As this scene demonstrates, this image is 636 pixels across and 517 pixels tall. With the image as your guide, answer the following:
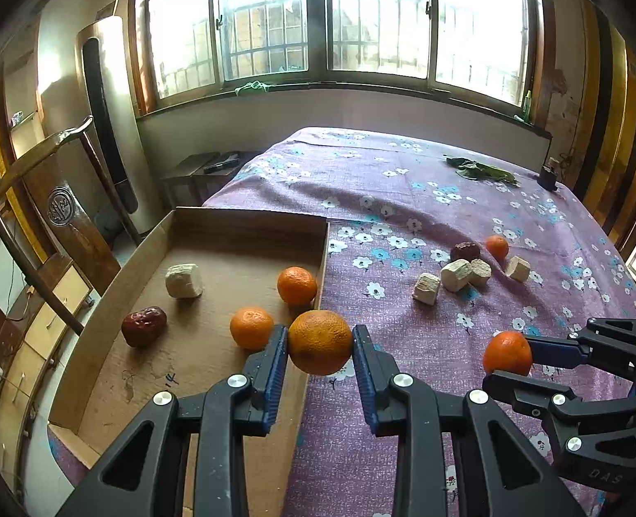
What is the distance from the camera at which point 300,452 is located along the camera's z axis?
140mm

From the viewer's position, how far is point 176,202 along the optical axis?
141.7cm

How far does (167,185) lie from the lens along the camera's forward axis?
1309mm

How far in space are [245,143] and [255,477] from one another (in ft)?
5.190

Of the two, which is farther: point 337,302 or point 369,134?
point 369,134

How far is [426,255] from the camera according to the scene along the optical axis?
284mm

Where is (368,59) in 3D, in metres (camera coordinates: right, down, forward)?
(0.279, -1.129, 1.081)

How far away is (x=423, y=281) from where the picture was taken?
0.224 meters

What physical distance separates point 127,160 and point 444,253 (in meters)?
1.848

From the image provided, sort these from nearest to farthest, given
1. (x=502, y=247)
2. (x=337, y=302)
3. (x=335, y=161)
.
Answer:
(x=337, y=302) < (x=502, y=247) < (x=335, y=161)

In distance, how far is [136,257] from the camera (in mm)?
229

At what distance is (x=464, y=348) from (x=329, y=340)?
0.517 ft

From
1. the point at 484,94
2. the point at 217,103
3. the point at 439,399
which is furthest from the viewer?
the point at 217,103

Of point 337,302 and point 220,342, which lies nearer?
point 220,342

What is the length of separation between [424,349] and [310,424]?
115 millimetres

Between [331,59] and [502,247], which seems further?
[331,59]

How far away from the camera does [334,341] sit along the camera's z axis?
0.109 metres

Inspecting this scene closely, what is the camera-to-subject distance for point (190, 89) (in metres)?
1.370

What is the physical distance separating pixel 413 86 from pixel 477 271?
1.300 metres

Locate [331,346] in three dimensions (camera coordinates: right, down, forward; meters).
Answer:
(0.006, 0.039, 0.108)

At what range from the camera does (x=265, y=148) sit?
1.390 m

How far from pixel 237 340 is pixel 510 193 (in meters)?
0.580

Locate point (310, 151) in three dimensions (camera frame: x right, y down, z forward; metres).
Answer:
(-0.017, -0.246, 0.547)
